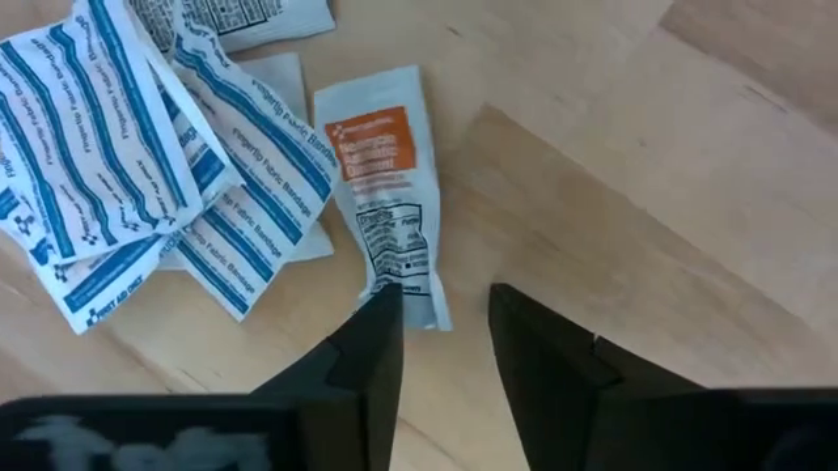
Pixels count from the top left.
(1) If this photo were rotated a quarter turn clockwise, would the blue-striped packet at x=92, y=149 end up below or above the white packet at x=371, y=115?
Solution: above
(2) Knock the blue-striped packet at x=92, y=149 into the white packet at x=371, y=115: which way does the white packet at x=371, y=115 go on camera, right or left?
Solution: right
